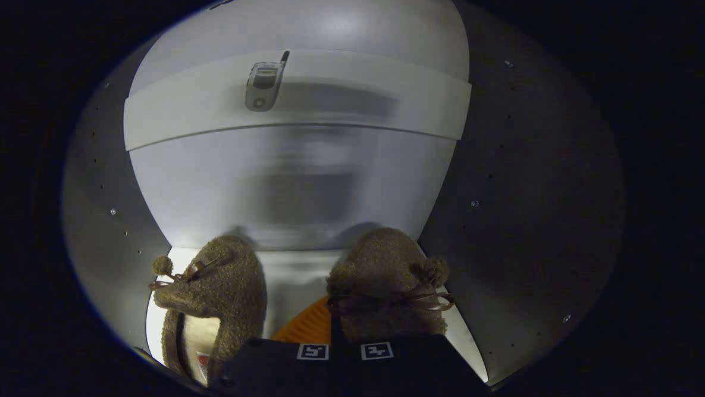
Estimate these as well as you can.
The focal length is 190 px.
1. The point at x=465, y=195 and the point at x=350, y=81: distance? In cm, please. Tell me briefly.
Best guess: 14.6 cm.
2. Where along the depth axis is the point at x=273, y=215, counting from the camera? In cm, please. Tell me briefly.
Maybe 18.2 cm.
3. Does the point at x=350, y=81 or the point at x=276, y=217 sit farther from the camera? Tell me briefly.
Looks like the point at x=276, y=217.
4. Camera distance of the point at x=263, y=133? In cm, please. Tell me briefly.
Close to 13.2 cm.
5. I'd like to know how much farther the point at x=268, y=252 is than the point at x=457, y=142 from where the camera is. In cm, please. Answer in a sentence.
Depth difference is 4.7 cm.
